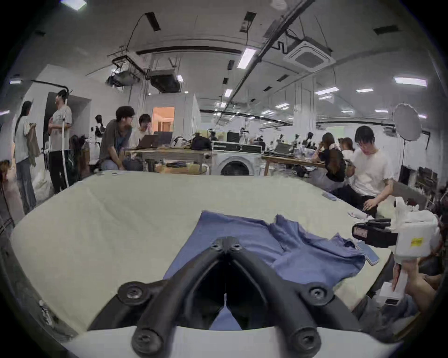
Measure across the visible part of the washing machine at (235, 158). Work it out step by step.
True span ≈ 58.3 cm
Edges: (211, 158), (261, 159)
Span in the image = √((261 − 211)² + (159 − 158)²) = 50 px
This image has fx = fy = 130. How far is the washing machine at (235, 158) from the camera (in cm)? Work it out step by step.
Distance from the camera = focal length × true span / span in the image = 130 × 58.3 / 50 = 151.6 cm
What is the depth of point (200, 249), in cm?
32.1
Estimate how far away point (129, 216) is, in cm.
40.7
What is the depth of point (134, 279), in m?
0.194
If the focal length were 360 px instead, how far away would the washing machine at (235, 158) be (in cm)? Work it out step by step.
Distance from the camera = focal length × true span / span in the image = 360 × 58.3 / 50 = 419.8 cm
